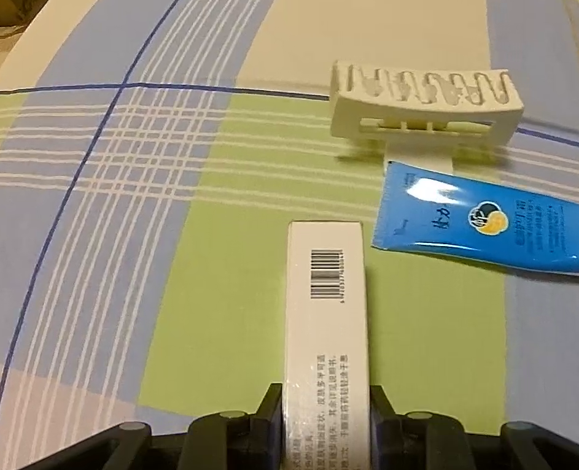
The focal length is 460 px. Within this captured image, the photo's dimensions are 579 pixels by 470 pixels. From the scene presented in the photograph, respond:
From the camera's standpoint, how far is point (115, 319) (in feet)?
0.620

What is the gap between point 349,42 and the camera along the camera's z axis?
0.262 metres

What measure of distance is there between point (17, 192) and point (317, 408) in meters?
0.208

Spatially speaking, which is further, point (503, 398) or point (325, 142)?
point (325, 142)

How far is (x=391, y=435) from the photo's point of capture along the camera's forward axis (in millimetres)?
100

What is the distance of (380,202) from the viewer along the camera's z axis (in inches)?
8.14

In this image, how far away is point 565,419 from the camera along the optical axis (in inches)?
6.01

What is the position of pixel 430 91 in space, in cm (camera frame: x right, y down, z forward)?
(6.1, -6.5, 18.9)

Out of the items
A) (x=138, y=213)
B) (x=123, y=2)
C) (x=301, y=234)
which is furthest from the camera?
(x=123, y=2)

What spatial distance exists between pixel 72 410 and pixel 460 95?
0.706 feet

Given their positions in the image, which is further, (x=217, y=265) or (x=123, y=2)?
(x=123, y=2)

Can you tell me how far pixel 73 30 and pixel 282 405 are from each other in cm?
31.2

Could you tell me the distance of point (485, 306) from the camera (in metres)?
0.180

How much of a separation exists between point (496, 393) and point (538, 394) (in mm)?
20

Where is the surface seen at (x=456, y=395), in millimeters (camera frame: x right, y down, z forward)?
(65, 62, 163)

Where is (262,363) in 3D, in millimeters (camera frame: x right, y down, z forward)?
(-11, 51, 176)

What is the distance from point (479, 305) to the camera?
0.181 m

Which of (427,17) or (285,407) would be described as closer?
(285,407)

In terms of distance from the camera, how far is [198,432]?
9.2 centimetres

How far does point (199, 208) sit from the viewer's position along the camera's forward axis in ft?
0.699

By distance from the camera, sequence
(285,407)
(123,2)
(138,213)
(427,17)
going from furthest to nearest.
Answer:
1. (123,2)
2. (427,17)
3. (138,213)
4. (285,407)

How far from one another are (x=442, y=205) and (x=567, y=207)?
61 millimetres

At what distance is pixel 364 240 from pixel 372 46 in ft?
0.437
